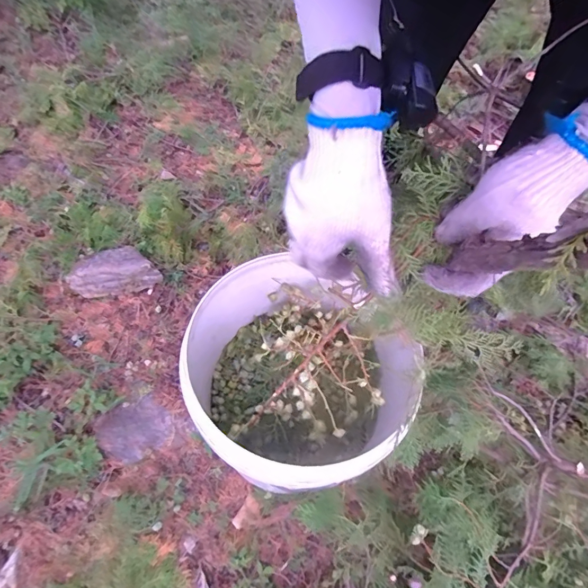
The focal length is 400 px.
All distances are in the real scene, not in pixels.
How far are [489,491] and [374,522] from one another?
181 mm

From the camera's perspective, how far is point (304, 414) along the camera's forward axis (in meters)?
0.503

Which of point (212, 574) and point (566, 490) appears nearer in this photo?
point (566, 490)

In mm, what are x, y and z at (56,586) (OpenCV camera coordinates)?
(-386, 477, 649)

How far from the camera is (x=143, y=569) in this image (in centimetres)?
65.7

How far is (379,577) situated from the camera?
61.1 cm

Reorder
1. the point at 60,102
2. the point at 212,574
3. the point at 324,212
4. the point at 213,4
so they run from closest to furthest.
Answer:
1. the point at 324,212
2. the point at 212,574
3. the point at 60,102
4. the point at 213,4

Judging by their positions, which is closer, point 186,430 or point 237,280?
point 237,280

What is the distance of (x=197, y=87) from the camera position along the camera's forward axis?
1.319 meters

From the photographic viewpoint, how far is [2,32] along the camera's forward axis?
1.394 m

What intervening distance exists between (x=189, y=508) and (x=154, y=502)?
0.203ft

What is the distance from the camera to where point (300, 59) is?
146.4cm

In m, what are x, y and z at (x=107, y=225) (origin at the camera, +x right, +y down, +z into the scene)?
(-0.475, -0.174, 1.015)

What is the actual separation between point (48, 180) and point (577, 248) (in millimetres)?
1238

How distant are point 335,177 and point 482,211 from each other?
11.8 centimetres

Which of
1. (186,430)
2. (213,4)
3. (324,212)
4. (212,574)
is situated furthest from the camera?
(213,4)

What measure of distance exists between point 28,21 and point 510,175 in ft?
5.899

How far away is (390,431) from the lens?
44.9 cm

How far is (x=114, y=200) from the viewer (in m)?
1.065

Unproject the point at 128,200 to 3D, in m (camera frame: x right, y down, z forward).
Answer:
(-0.448, -0.254, 1.082)

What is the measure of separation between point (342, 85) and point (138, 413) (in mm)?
713

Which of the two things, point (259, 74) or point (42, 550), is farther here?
point (259, 74)

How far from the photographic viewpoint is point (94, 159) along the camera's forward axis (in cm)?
116.9
